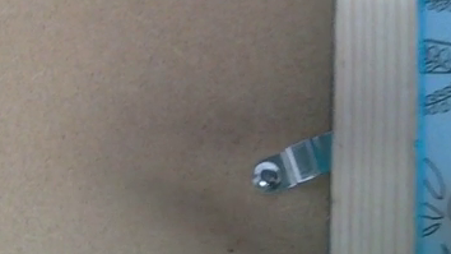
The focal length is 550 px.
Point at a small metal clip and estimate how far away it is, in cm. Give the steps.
Pixel: (297, 164)
Edges: (252, 183), (330, 150)
Size in pixels = sqrt((330 - 252)^2 + (183 - 150)^2) = 85 px
Real size ≈ 1.8 cm
Distance = focal length * real size / size in pixels = 550 * 1.8 / 85 = 11.6 cm
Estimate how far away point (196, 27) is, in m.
0.133
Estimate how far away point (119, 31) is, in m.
0.143
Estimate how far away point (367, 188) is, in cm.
10.7
